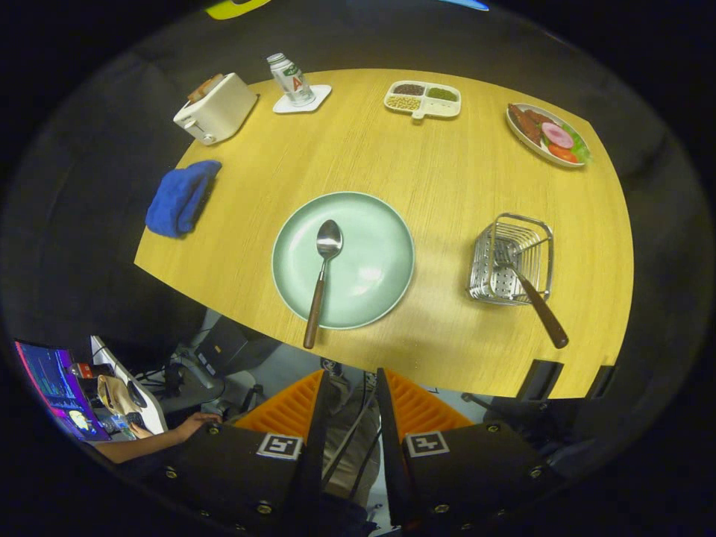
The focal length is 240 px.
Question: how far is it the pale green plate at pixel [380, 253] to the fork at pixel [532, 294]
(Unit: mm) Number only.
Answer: 210

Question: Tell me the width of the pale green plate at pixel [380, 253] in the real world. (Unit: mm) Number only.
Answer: 210

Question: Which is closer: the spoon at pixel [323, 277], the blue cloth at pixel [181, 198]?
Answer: spoon

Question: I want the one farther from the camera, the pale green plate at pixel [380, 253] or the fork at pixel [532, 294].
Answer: pale green plate

